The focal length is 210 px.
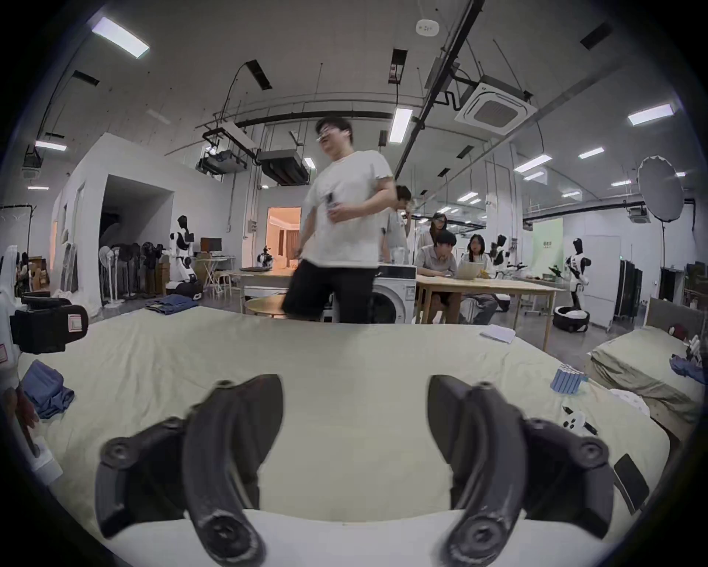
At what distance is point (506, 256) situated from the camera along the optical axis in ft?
11.232

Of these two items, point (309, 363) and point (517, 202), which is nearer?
point (309, 363)

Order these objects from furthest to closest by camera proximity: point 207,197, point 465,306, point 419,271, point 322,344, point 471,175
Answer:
point 471,175 > point 207,197 > point 465,306 > point 419,271 > point 322,344

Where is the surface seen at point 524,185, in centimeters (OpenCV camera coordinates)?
(657.0, -377.1, 570.7)

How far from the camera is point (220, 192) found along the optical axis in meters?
5.050

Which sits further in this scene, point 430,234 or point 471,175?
point 471,175

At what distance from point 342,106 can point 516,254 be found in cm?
660.3

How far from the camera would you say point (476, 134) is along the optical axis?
193.11 inches

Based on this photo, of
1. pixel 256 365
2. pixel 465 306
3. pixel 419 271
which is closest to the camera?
pixel 256 365

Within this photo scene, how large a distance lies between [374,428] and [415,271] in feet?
4.043

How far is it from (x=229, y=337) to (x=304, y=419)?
49.6cm

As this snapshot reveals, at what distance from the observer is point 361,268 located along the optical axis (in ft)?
3.748

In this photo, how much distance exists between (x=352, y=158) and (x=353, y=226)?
1.371ft

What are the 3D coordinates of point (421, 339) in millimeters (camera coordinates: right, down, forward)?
(274, 227, 808)

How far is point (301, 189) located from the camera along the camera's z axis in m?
6.031

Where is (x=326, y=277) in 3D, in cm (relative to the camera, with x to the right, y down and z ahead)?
(-15.9, -3.4, 119.1)

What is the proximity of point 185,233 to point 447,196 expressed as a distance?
9.279 metres

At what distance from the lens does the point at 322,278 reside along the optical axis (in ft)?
3.914

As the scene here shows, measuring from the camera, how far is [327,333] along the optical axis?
2.793 ft

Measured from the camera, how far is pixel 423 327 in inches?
37.78

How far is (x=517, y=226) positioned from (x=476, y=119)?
4379 millimetres

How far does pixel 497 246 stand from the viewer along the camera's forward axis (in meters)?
3.627

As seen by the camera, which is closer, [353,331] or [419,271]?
[353,331]
